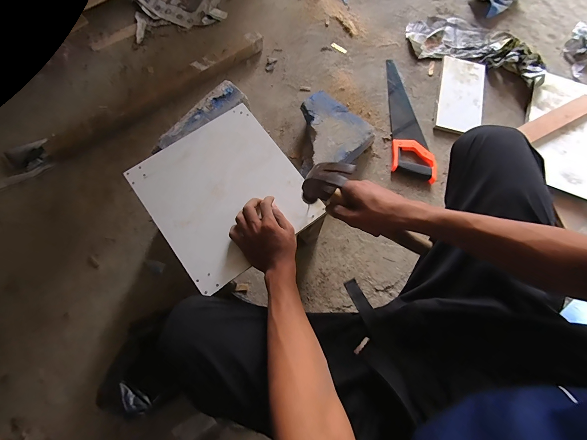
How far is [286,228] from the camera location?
462 mm

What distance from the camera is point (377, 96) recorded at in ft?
2.69

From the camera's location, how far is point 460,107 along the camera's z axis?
0.81 metres

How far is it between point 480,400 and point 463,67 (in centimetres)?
95.5

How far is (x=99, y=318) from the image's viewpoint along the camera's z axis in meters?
0.62

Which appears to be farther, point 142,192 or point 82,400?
point 82,400

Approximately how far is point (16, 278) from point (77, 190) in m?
0.25

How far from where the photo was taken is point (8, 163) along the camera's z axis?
28.01 inches

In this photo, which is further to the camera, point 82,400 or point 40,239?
point 40,239

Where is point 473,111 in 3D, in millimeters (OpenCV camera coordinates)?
(553, -333, 810)

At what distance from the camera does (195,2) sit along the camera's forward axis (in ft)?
2.96

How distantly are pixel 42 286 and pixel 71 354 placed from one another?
7.22 inches

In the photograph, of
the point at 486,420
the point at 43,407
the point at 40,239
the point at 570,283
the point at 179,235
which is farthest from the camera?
the point at 40,239

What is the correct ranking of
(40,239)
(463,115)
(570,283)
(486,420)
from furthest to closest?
(463,115) > (40,239) > (570,283) > (486,420)

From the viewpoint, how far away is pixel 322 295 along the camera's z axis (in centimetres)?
66.4

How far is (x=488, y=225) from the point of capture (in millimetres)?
325

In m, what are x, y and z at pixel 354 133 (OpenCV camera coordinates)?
(0.164, -0.232, 0.703)

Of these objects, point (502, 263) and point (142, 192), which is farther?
point (142, 192)

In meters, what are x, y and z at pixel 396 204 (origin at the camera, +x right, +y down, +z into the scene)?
(0.138, -0.021, 0.354)

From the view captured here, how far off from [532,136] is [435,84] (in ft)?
1.03

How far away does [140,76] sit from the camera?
822 millimetres

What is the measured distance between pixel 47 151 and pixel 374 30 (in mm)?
1067

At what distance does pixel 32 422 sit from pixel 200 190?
2.065ft
